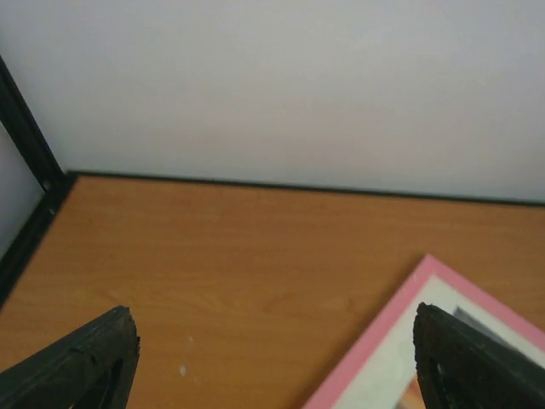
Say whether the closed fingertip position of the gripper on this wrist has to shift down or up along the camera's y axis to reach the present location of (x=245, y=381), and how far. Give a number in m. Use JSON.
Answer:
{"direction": "down", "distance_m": 0.155}

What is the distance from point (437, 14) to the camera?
1.249 feet

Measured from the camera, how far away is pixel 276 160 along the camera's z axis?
0.55 metres

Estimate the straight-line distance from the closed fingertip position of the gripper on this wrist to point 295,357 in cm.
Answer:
31.7

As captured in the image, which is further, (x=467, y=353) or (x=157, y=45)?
(x=157, y=45)

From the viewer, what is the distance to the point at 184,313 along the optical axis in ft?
1.32

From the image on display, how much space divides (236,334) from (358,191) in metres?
0.33

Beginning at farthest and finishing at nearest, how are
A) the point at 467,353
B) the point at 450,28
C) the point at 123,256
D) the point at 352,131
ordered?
the point at 352,131
the point at 123,256
the point at 450,28
the point at 467,353

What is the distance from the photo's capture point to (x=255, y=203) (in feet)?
1.76

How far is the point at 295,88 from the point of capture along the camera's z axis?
45.3cm

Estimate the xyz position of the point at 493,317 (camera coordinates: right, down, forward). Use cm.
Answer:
(29.1, 14.5, 42.8)

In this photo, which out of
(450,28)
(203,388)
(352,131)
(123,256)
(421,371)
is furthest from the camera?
(352,131)

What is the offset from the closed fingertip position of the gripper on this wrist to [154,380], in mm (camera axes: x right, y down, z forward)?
(-124, 151, 256)

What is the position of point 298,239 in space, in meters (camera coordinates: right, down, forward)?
(0.042, 0.050, 0.492)

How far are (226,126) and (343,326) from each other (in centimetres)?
32.3

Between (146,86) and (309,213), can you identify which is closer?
(146,86)

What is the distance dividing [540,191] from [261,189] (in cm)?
49.3

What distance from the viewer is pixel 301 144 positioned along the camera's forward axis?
0.52m

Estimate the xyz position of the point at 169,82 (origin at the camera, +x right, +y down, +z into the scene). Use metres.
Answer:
(-0.136, -0.168, 0.451)

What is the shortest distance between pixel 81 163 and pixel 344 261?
0.46 metres

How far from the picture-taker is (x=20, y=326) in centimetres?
37.7

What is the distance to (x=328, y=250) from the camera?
0.48 metres

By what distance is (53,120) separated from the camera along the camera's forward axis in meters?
0.50

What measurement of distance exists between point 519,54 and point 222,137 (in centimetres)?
40.7

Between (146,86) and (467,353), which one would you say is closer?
(467,353)

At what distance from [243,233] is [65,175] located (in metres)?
0.34

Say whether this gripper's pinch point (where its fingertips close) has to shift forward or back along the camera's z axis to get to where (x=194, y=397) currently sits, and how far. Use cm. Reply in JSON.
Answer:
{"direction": "forward", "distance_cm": 24.9}
